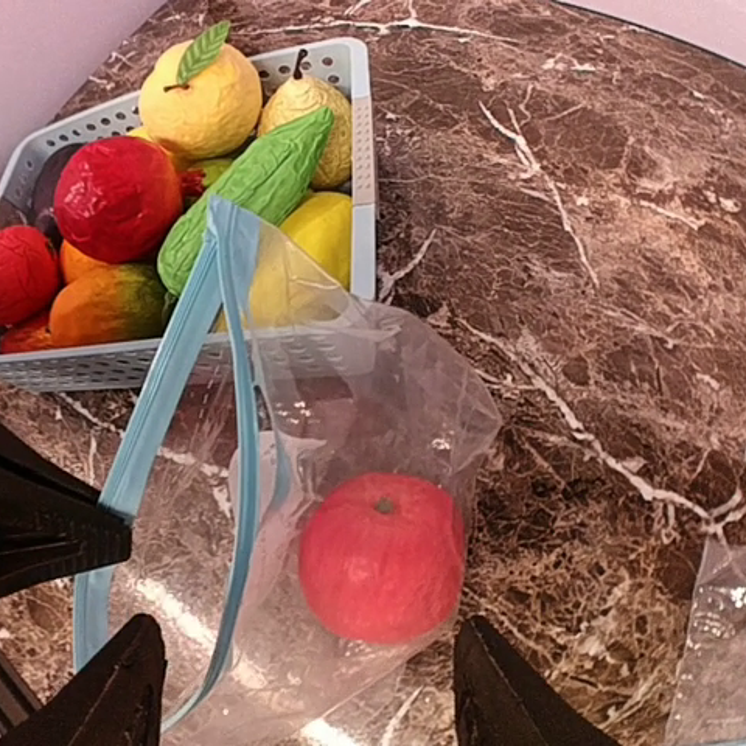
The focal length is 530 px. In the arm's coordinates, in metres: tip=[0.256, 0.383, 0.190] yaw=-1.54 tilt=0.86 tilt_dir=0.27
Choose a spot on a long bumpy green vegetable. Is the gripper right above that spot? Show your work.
Long bumpy green vegetable: at (268, 179)
Spot straight below the gripper: (388, 607)
Gap right in the picture ≈ -0.047 m
Gap up in the picture ≈ 0.204 m
Picture right, in the arm's axes = (cos(yaw), sin(yaw)) = (cos(-1.54), sin(-1.54)) = (0.031, -1.000)
Picture up, in the arm's axes = (-sin(yaw), cos(yaw)) = (1.000, 0.031)
Move = gap right × picture right + gap up × picture up = -0.047 × (0.031, -1.000) + 0.204 × (1.000, 0.031) = (0.203, 0.053) m
Target = tip + move = (0.256, 0.383) + (0.203, 0.053) = (0.459, 0.436) m
Length of the move = √(0.203² + 0.053²) = 0.210 m
Lined up (within 0.02 m)? 0.210 ≥ 0.02, so no
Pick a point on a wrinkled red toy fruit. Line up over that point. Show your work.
Wrinkled red toy fruit: at (381, 544)
Spot straight below the gripper: (388, 607)
Gap right in the picture ≈ -0.001 m
Gap up in the picture ≈ 0.025 m
Picture right, in the arm's axes = (cos(yaw), sin(yaw)) = (cos(-1.54), sin(-1.54)) = (0.031, -1.000)
Picture up, in the arm's axes = (-sin(yaw), cos(yaw)) = (1.000, 0.031)
Move = gap right × picture right + gap up × picture up = -0.001 × (0.031, -1.000) + 0.025 × (1.000, 0.031) = (0.025, 0.002) m
Target = tip + move = (0.256, 0.383) + (0.025, 0.002) = (0.281, 0.385) m
Length of the move = √(0.025² + 0.002²) = 0.025 m
Lined up already (within 0.02 m)? 0.025 ≥ 0.02, so no
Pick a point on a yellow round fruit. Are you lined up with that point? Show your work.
Yellow round fruit: at (205, 117)
Spot straight below the gripper: (388, 607)
Gap right in the picture ≈ -0.080 m
Gap up in the picture ≈ 0.250 m
Picture right, in the arm's axes = (cos(yaw), sin(yaw)) = (cos(-1.54), sin(-1.54)) = (0.031, -1.000)
Picture up, in the arm's axes = (-sin(yaw), cos(yaw)) = (1.000, 0.031)
Move = gap right × picture right + gap up × picture up = -0.080 × (0.031, -1.000) + 0.250 × (1.000, 0.031) = (0.248, 0.088) m
Target = tip + move = (0.256, 0.383) + (0.248, 0.088) = (0.504, 0.471) m
Length of the move = √(0.248² + 0.088²) = 0.263 m
Lined up (within 0.02 m)? 0.263 ≥ 0.02, so no
